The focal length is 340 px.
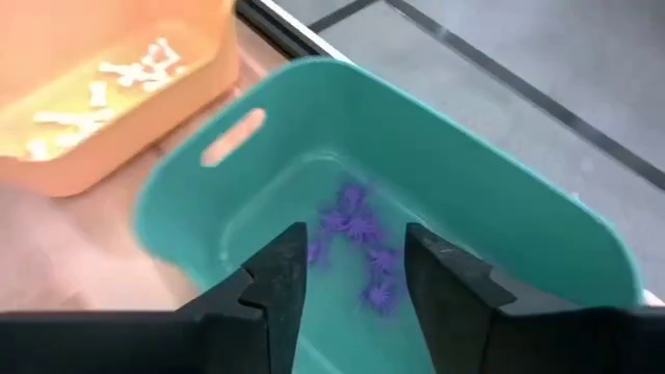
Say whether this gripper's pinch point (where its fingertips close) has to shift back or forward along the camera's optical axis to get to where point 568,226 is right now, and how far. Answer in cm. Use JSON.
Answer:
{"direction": "forward", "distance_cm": 4.7}

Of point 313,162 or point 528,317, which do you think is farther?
point 313,162

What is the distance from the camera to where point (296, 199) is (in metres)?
0.236

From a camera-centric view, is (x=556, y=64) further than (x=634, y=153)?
Yes

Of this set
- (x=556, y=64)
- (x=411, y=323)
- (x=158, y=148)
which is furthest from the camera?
(x=556, y=64)

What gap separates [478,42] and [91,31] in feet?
5.335

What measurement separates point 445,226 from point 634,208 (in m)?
1.360

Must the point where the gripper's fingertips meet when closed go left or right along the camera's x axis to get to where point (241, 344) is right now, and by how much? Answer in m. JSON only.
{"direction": "left", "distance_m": 0.023}

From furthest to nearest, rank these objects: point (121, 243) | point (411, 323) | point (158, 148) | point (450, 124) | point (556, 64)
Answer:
1. point (556, 64)
2. point (158, 148)
3. point (121, 243)
4. point (411, 323)
5. point (450, 124)

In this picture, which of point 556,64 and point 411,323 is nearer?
point 411,323

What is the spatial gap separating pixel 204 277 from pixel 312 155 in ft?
0.368

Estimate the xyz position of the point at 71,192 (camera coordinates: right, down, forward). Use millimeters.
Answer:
(-185, 5, 237)

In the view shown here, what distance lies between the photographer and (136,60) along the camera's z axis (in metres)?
0.299

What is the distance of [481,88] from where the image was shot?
1.407 meters

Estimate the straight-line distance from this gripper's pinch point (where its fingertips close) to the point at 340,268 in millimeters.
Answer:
111

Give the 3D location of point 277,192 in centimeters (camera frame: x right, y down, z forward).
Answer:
(-3.7, 0.5, 23.8)

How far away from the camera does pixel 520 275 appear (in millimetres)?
197

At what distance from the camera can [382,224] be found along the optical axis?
227mm

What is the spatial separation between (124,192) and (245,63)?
0.150 metres

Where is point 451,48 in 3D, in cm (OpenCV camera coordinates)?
(55.3, -62.6, 153.1)

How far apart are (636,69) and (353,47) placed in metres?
1.238

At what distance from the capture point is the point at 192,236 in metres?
0.191

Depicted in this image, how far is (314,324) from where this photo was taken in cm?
20.0

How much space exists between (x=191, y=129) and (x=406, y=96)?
7.00 inches

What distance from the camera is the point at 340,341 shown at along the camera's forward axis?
19.6 cm

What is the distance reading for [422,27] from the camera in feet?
5.261

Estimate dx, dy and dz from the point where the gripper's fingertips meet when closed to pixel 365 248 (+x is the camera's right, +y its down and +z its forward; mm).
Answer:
(12, 23, 111)
